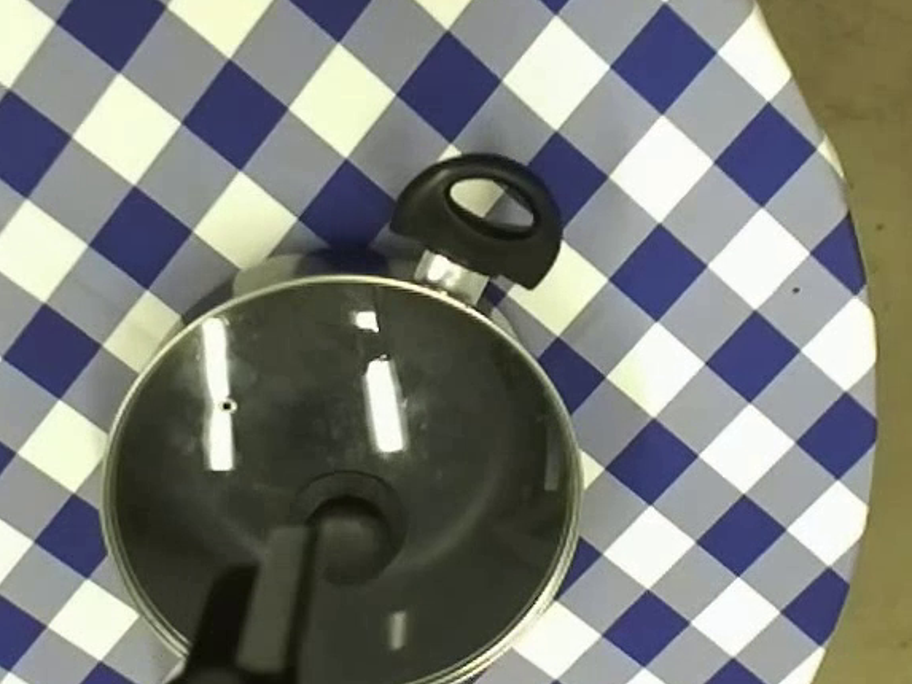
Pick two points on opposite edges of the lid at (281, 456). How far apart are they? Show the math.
Real size ≈ 24.5 cm
Edges: (130, 393), (562, 574)
Size in the image = √((562 − 130)² + (574 − 393)²) = 468 px
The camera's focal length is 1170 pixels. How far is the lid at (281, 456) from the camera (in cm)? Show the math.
Depth = focal length × real size ÷ size in the image = 1170 × 24.5 ÷ 468 = 61.2 cm
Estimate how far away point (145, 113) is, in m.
0.630
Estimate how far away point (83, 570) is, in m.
0.739
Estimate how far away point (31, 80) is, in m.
0.622
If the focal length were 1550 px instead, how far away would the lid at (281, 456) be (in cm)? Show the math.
Depth = focal length × real size ÷ size in the image = 1550 × 24.5 ÷ 468 = 81.1 cm
